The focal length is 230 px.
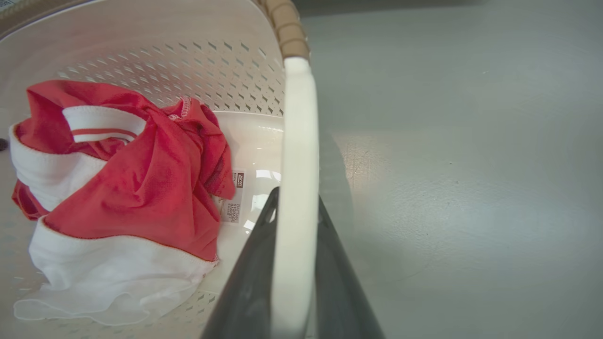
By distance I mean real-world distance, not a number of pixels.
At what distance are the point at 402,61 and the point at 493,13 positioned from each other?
9.0 cm

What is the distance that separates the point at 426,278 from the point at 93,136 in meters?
0.276

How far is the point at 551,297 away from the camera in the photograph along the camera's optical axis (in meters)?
0.165

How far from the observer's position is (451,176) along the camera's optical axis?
20.0cm

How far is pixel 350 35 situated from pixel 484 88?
13.8 centimetres

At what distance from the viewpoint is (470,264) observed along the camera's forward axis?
186mm

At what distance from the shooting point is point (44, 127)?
6.02 inches

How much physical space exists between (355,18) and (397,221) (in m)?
0.213

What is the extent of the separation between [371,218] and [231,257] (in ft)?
0.460

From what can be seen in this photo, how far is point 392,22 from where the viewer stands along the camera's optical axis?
9.00 inches

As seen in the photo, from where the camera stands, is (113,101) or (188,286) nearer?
(113,101)

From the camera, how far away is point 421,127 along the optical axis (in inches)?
8.32

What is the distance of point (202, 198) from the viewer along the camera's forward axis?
212 mm

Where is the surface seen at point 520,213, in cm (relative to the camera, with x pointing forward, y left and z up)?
(18.1, -17.7, -2.1)

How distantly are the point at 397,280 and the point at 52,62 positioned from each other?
34.7cm

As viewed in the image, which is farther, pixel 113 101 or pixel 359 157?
pixel 359 157

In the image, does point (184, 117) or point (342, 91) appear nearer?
point (184, 117)

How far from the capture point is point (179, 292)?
0.677 ft

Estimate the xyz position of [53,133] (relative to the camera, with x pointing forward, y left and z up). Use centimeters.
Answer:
(15.3, 17.3, 3.8)

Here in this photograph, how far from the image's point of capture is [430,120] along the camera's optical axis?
0.689ft

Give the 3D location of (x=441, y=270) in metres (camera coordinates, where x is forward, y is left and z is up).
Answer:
(0.191, -0.117, -0.070)
